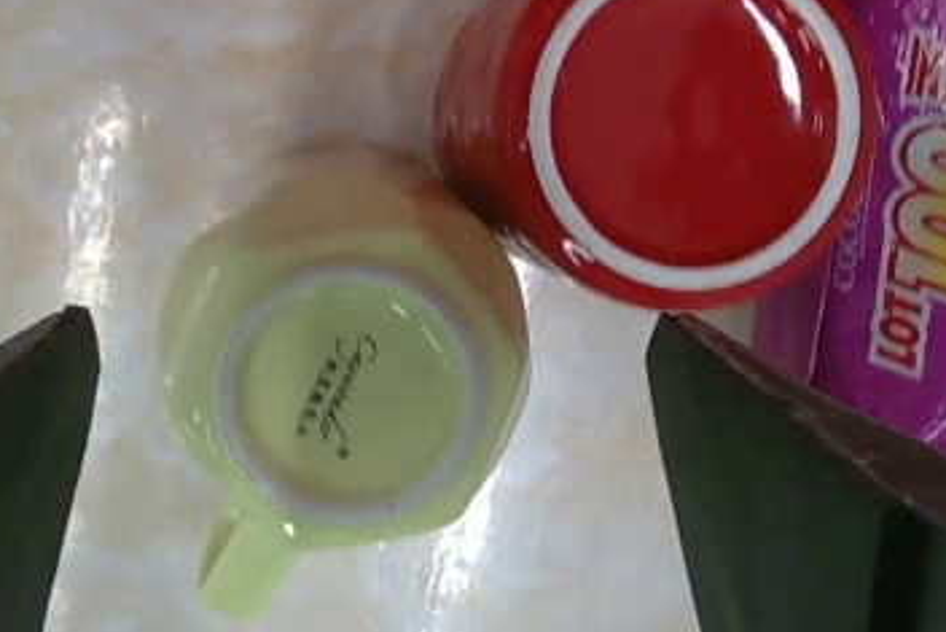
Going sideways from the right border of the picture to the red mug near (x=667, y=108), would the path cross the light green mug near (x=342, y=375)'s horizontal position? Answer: no
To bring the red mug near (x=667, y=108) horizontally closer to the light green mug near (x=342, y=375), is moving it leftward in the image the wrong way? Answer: no
